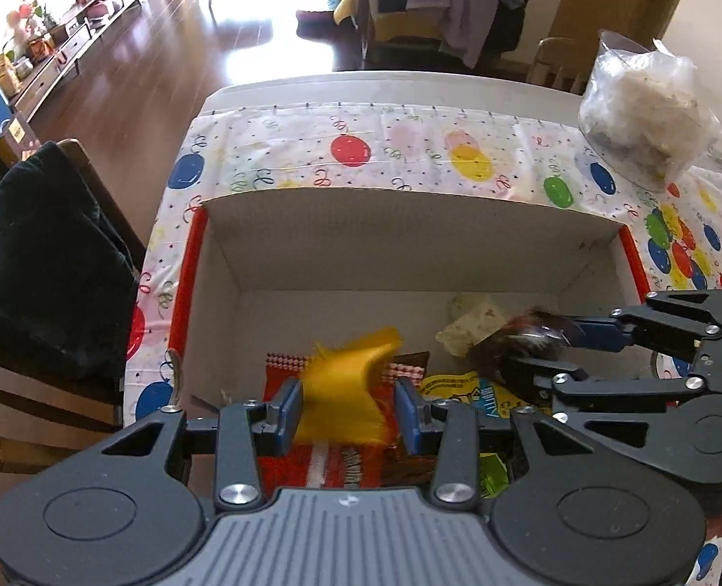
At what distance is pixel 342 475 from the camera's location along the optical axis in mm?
158

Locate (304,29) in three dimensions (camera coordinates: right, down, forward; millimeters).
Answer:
(-349, -1723, 1936)

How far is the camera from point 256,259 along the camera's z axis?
9.58 inches

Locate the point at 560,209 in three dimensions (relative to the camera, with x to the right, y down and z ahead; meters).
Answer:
(0.126, -0.052, 0.204)

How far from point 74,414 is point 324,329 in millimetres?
451

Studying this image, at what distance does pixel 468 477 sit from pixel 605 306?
22.6 centimetres

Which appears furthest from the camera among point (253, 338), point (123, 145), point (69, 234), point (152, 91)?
point (152, 91)

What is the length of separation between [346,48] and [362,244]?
7.088ft

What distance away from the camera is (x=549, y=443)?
82mm

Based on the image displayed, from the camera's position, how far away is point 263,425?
0.335ft

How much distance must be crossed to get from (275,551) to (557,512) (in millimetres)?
48

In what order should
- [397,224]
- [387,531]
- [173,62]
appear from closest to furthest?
[387,531] → [397,224] → [173,62]

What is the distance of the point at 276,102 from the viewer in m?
0.397

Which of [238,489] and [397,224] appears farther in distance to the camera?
[397,224]

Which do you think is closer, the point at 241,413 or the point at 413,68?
the point at 241,413

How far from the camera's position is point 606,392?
0.372ft

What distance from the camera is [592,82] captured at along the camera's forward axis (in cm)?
36.9

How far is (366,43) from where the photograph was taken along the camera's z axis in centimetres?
162.4

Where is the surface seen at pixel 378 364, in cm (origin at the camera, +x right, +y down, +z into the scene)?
(0.8, 3.1, 15.5)

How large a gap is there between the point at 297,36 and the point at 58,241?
222.2cm

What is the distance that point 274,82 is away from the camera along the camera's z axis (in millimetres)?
420

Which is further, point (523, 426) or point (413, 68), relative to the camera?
point (413, 68)

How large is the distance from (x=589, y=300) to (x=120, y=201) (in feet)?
5.325
